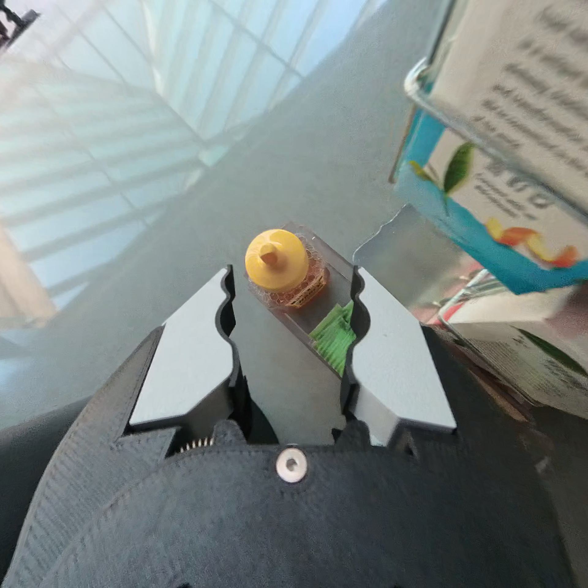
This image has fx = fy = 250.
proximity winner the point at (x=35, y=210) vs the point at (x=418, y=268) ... point at (x=418, y=268)
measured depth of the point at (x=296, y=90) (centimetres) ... 29.9
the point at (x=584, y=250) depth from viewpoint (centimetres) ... 6.5
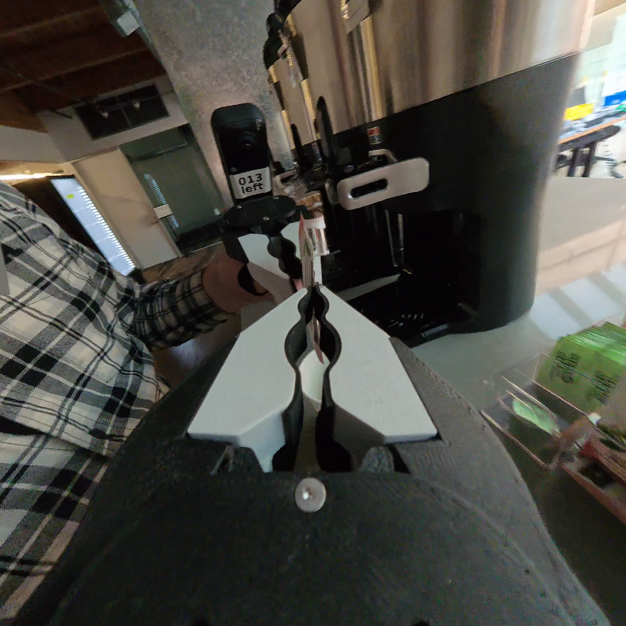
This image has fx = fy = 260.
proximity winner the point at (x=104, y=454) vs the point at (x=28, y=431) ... point at (x=28, y=431)
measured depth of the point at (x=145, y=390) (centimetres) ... 26.6
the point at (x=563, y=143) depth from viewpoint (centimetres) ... 262.0
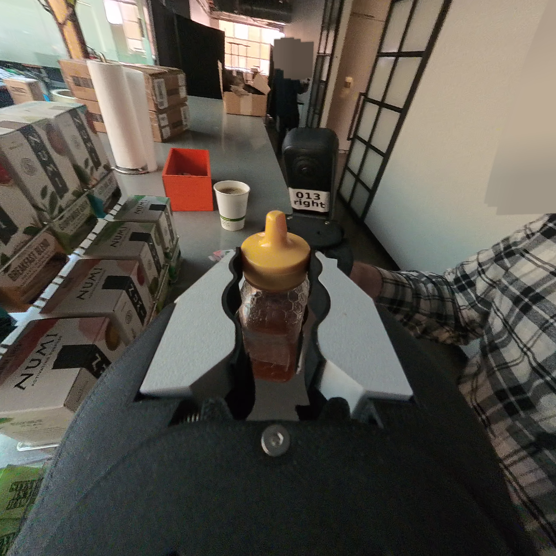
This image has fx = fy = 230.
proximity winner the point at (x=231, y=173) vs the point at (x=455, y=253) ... point at (x=231, y=173)
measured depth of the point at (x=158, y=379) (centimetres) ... 6.5
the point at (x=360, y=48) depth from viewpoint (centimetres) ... 383.3
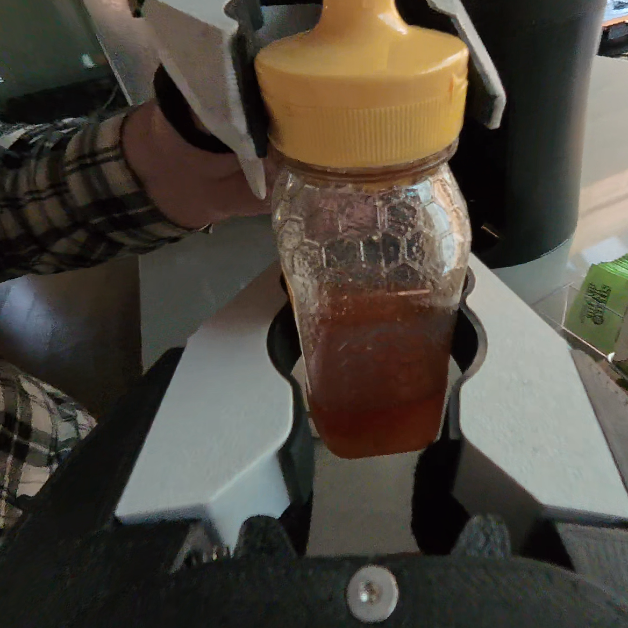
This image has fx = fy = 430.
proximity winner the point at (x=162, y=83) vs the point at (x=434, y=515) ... point at (x=162, y=83)
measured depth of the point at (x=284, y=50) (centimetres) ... 7.4
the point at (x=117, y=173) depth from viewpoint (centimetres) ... 29.8
